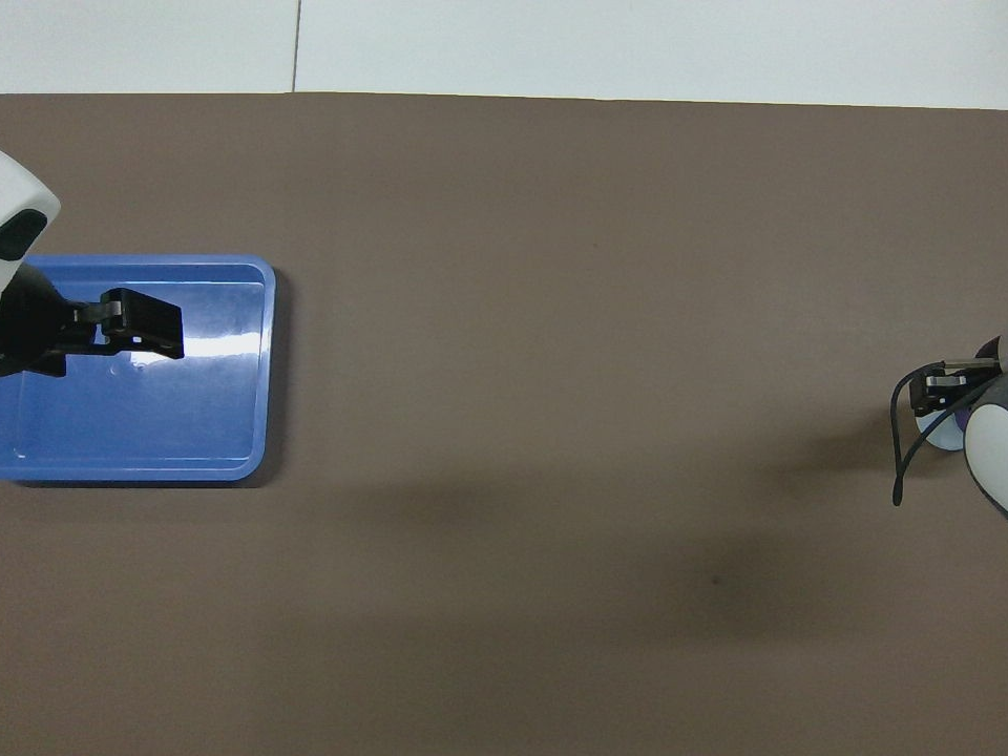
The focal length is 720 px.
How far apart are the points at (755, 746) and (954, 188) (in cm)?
72.9
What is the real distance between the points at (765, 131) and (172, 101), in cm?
76.9
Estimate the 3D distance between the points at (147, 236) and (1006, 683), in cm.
116.5
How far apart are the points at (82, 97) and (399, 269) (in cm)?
47.6
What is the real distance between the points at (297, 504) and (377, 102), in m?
0.515
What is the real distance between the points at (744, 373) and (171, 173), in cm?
76.9
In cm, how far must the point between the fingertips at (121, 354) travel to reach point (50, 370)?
4.7
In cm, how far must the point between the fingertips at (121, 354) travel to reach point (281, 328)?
31.4
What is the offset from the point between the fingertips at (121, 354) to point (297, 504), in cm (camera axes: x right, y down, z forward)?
2.0, 16.8, 28.7
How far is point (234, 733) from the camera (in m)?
0.813
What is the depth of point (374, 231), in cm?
90.7
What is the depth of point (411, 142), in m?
0.925
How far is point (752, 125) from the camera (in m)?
0.932
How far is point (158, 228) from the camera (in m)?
0.897
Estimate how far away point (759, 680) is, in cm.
83.2
